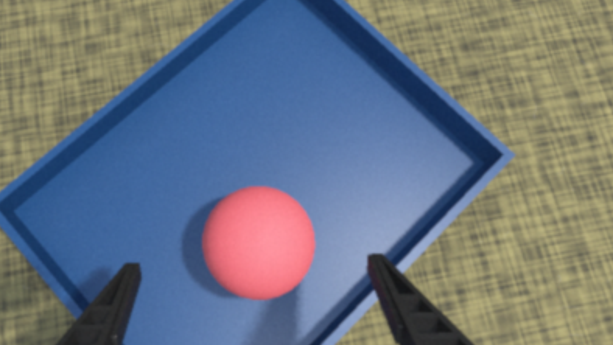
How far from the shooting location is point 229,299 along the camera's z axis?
0.260 meters

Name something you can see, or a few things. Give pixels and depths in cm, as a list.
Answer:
- tray (221, 132): 28.0 cm
- ball (259, 243): 21.3 cm

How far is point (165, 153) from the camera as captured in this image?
273mm

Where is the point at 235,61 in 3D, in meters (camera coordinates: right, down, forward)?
(-0.045, -0.069, 0.292)

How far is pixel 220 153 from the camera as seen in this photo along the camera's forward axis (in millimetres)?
278

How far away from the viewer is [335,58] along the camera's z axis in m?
0.301

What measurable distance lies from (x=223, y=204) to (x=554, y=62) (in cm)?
23.5

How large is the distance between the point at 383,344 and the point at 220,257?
111mm

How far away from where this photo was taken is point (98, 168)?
26.5 centimetres

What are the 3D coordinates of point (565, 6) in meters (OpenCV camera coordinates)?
(0.168, -0.109, 0.336)

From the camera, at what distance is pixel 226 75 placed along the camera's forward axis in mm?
289

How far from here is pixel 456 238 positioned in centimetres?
29.0

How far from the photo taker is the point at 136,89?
10.11 inches
